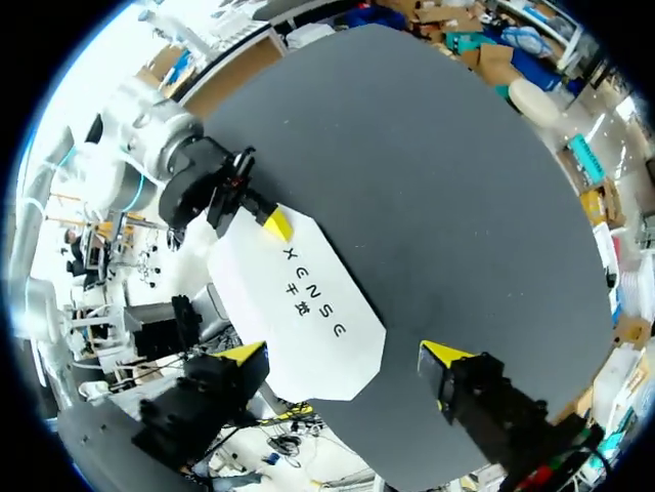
(1) What's the camera depth reading for pixel (421, 87)? Roughly is fine. Write numbers in words.
Solution: twelve inches
(2) Need the closer of pixel (244, 313) and pixel (183, 285) to the camera.
Solution: pixel (244, 313)
(3) For this image, determine the depth of pixel (365, 217). Roughly is fine. Write numbers in words.
Solution: thirteen inches
